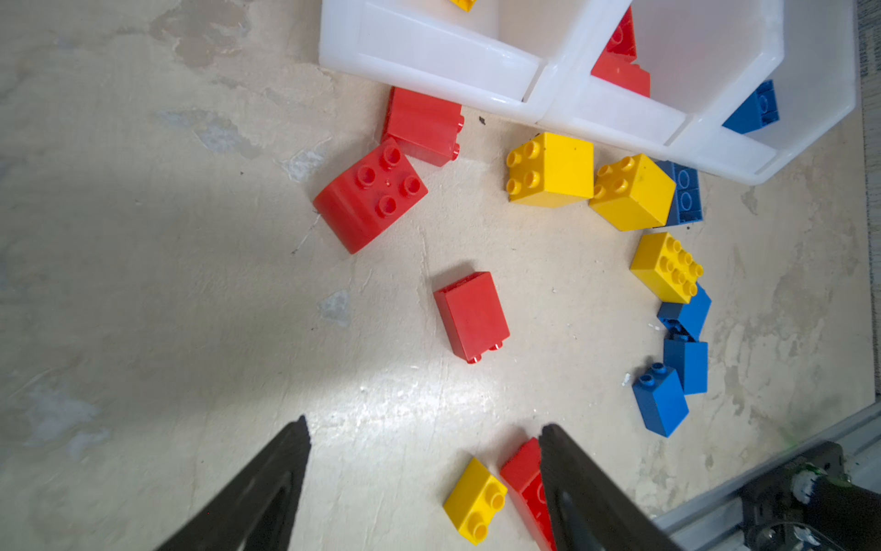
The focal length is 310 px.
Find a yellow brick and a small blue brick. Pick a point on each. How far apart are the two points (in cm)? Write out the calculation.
Yellow brick: pixel (552, 163), depth: about 17.4 cm
Small blue brick: pixel (686, 354), depth: about 23.9 cm
Offset across the image: about 17.6 cm
Depth offset = 23.9 - 17.4 = 6.5 cm
Straight-line distance = sqrt(offset across the image^2 + depth offset^2) = sqrt(17.6^2 + 6.5^2) = 18.8 cm
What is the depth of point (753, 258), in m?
0.307
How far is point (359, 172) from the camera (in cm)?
14.1
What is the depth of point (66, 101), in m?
0.122
